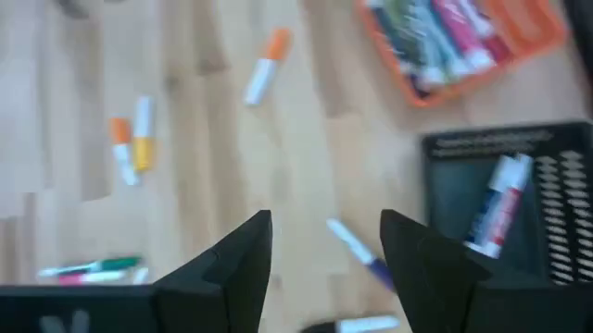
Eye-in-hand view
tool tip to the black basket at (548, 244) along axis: 4 in.
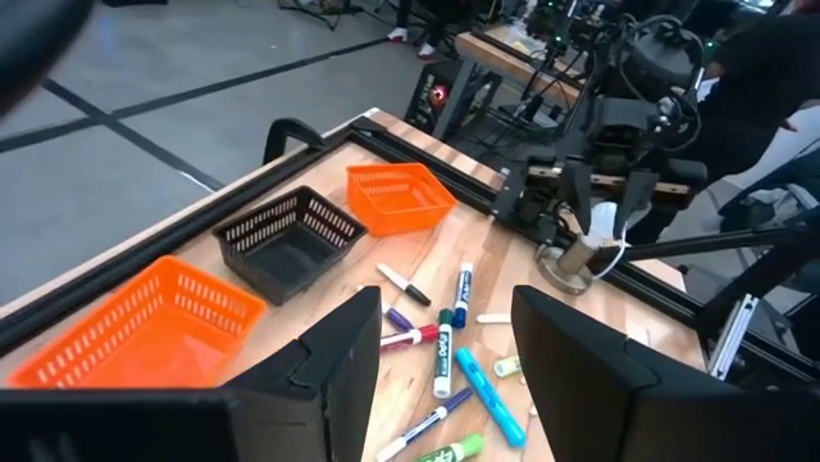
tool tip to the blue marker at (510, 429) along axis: 10 in.
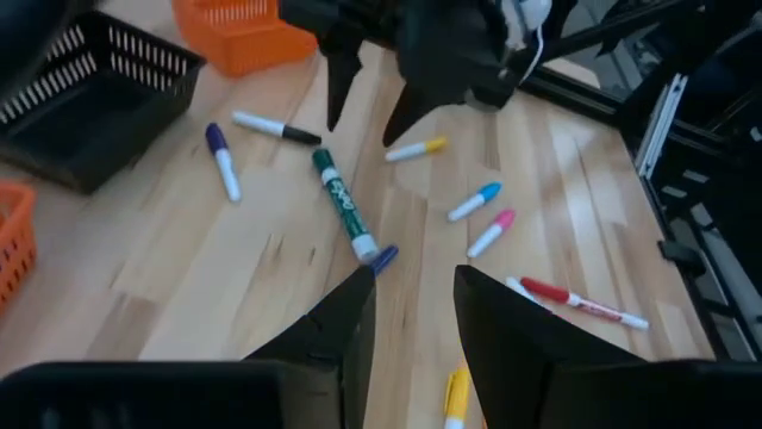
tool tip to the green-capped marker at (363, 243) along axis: 8 in.
